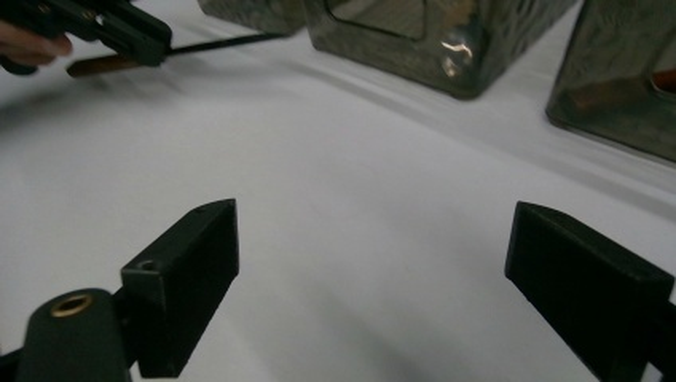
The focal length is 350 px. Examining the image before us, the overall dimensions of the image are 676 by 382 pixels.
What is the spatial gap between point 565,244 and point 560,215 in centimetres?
1.0

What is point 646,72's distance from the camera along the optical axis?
142 millimetres

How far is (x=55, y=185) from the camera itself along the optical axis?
23.8cm

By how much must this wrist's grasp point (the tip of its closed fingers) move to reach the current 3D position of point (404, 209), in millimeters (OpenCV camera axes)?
(24, 2, 58)

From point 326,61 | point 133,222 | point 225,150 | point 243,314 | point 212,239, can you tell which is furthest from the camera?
point 326,61

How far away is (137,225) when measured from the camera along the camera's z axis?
199mm

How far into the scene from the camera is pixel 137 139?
0.26m

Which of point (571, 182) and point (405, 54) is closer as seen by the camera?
point (571, 182)

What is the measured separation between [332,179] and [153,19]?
0.20 meters

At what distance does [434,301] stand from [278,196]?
0.321 feet

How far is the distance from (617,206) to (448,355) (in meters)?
0.10

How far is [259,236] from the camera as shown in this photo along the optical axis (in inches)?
6.96

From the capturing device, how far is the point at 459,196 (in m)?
0.17

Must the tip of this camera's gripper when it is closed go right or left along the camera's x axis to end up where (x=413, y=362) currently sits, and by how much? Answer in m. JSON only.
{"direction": "right", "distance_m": 0.019}

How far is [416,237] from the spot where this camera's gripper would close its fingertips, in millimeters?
56

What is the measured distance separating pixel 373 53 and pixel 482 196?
0.13 m

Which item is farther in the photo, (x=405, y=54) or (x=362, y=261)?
(x=405, y=54)

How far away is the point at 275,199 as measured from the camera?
19.0 centimetres

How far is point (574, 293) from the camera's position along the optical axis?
0.07m

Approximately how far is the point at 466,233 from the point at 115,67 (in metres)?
0.30

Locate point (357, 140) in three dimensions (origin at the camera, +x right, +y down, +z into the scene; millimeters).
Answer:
(12, -30, 207)

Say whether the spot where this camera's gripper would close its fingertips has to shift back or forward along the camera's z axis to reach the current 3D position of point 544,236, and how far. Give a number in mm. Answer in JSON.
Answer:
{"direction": "back", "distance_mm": 30}

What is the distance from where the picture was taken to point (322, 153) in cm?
20.6

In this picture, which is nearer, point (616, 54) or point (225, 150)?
point (616, 54)

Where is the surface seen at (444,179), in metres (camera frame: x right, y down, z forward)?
(0.054, -0.006, 0.177)

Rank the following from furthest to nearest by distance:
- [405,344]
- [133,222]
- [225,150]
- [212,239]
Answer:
1. [225,150]
2. [133,222]
3. [405,344]
4. [212,239]

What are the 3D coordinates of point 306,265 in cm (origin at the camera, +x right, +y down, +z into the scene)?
(-1.4, 3.4, 16.1)
